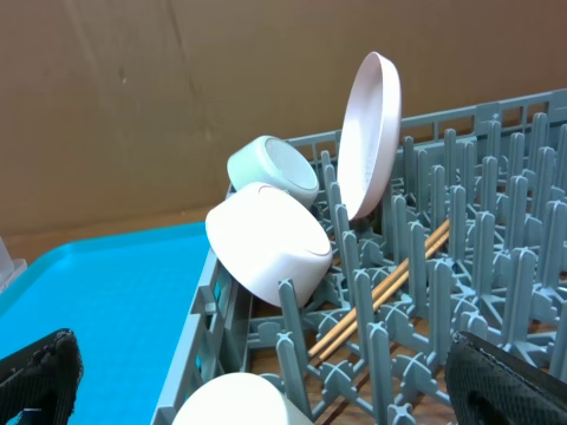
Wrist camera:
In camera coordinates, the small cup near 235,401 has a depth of 167mm.
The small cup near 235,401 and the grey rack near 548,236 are 274mm apart.
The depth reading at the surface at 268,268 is 291mm.
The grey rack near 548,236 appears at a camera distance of 307mm.
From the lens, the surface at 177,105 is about 579mm away.
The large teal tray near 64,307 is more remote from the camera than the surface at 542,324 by 144mm.
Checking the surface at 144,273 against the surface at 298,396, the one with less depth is the surface at 298,396.
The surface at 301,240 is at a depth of 312mm.
